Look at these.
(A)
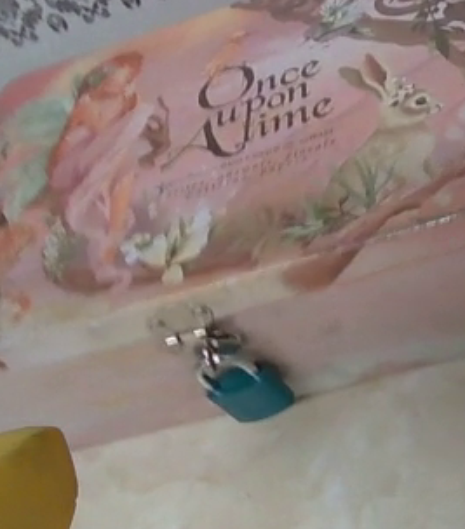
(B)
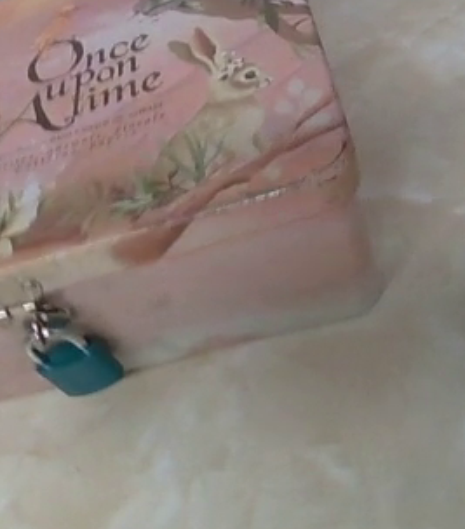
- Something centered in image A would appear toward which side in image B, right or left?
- Left.
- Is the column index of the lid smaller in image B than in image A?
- Yes.
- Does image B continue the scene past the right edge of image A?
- Yes.
